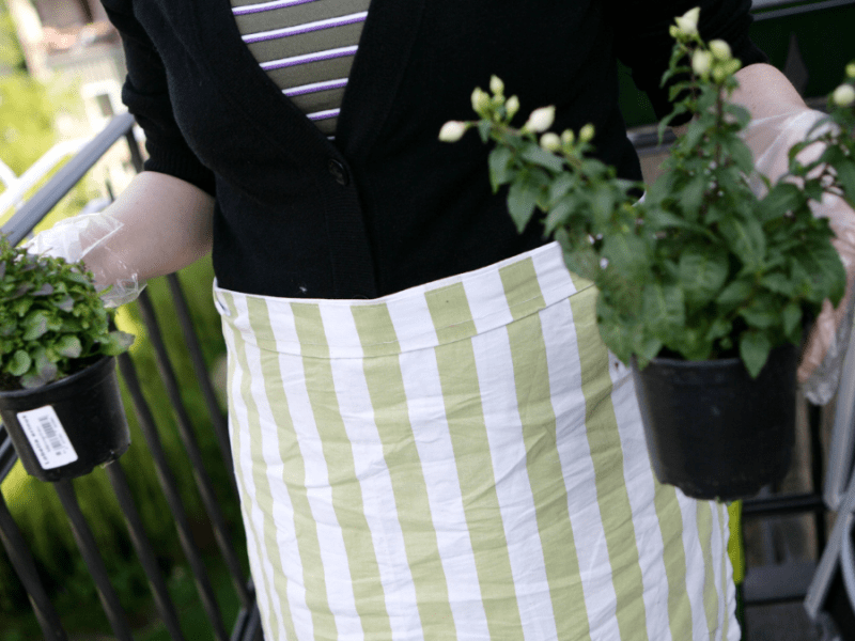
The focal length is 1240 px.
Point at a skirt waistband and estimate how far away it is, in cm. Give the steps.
Pixel: (403, 310)
Edge pixels: (233, 329), (592, 284)
Apparent span = sqrt((592 - 233)**2 + (329 - 284)**2) = 362 px
Real span ~ 34.1 cm
Depth = focal length * real span / apparent span = 1240 * 34.1 / 362 = 116.8 cm
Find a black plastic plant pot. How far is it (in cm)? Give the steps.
Pixel: (718, 422)
Edge pixels: (643, 422), (793, 424)
Apparent span = sqrt((793 - 643)**2 + (424 - 422)**2) = 150 px
Real span ~ 11.8 cm
Depth = focal length * real span / apparent span = 1240 * 11.8 / 150 = 97.5 cm
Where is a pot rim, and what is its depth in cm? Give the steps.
Pixel: (703, 362)
Edge pixels: (633, 366), (795, 347)
Apparent span = sqrt((795 - 633)**2 + (366 - 347)**2) = 163 px
Real span ~ 12.4 cm
Depth = focal length * real span / apparent span = 1240 * 12.4 / 163 = 94.3 cm
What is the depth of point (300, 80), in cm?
112.5
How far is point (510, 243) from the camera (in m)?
1.16
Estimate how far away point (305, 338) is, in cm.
120.9
